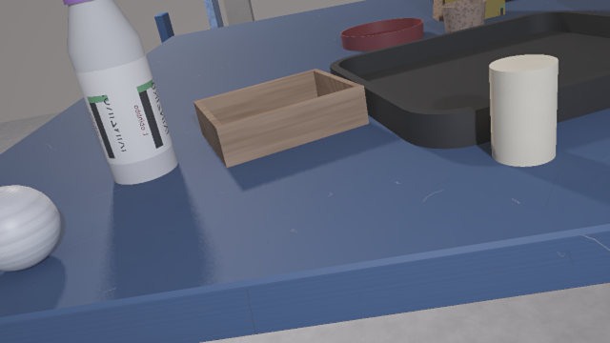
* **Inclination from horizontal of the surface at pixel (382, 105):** 90°
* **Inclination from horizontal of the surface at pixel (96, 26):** 69°
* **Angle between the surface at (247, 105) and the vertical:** 0°
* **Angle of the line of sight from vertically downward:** 66°
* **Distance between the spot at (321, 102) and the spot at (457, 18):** 29.3 centimetres
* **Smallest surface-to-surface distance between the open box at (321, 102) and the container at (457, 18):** 22.0 centimetres
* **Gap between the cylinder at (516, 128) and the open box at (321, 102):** 10.1 centimetres
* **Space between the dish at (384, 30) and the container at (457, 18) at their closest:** 2.8 centimetres
